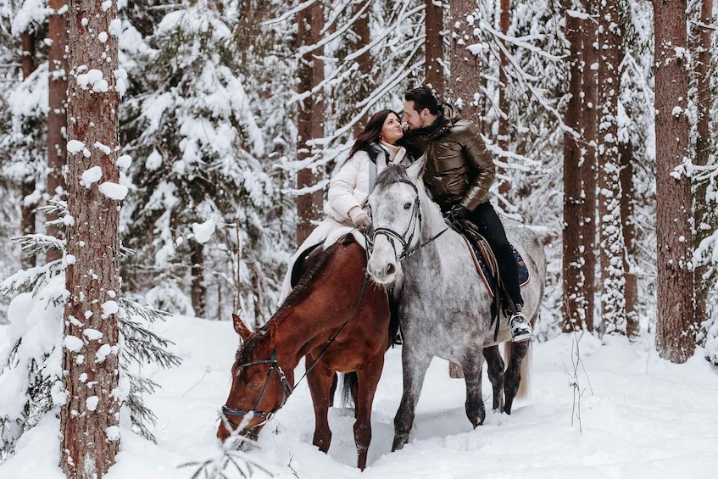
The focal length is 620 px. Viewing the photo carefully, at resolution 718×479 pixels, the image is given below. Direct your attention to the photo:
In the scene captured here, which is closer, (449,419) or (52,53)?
(449,419)

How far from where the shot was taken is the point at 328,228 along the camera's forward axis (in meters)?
5.96

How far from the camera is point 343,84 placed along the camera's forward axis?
43.5ft

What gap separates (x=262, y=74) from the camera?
49.4 ft

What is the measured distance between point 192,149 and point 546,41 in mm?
8793

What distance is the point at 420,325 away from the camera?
219 inches

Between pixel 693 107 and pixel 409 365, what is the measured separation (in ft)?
34.5

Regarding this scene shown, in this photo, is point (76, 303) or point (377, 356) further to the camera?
point (377, 356)

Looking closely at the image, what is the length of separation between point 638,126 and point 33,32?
15.2m

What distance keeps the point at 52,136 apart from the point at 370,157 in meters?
8.51

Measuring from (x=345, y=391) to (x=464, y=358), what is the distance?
183cm

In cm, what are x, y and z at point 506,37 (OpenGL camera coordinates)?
(213, 292, -895)

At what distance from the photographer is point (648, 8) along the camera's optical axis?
15.7m

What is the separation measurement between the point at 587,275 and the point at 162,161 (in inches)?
399

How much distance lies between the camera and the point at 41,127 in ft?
53.6

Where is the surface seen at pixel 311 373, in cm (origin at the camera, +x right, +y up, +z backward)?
(-44, -123, -568)

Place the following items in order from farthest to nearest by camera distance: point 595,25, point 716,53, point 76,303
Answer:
point 595,25 > point 716,53 > point 76,303

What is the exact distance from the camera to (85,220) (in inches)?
158

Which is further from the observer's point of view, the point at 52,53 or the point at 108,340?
the point at 52,53

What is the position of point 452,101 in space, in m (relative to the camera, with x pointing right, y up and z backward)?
(1.22, 1.81, -8.12)

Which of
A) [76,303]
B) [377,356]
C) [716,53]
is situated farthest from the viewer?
[716,53]

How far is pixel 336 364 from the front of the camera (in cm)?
562

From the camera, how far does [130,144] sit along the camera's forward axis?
1555 centimetres
